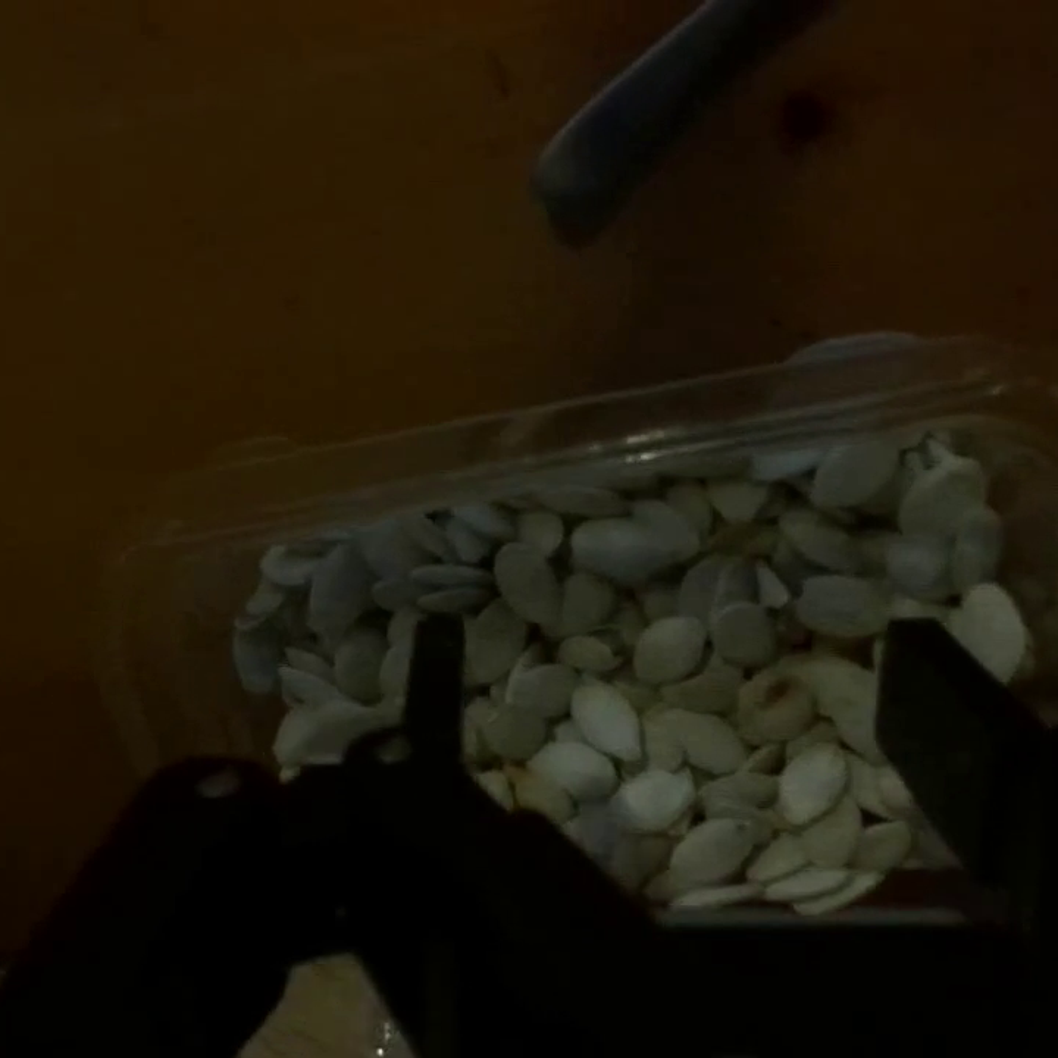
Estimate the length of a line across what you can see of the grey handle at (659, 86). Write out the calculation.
Actual span ≈ 1.5 cm
Endpoints: (634, 61), (691, 118)
Span in pixels = sqrt((691 - 634)^2 + (118 - 61)^2) = 81 px
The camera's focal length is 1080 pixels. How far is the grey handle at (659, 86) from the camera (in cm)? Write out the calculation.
Depth = focal length * actual span / span in pixels = 1080 * 1.5 / 81 = 20.0 cm
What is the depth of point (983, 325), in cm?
21.8
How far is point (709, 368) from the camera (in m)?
0.230
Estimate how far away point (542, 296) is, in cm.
23.0
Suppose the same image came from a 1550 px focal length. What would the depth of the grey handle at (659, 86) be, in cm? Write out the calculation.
Depth = focal length * actual span / span in pixels = 1550 * 1.5 / 81 = 28.7 cm
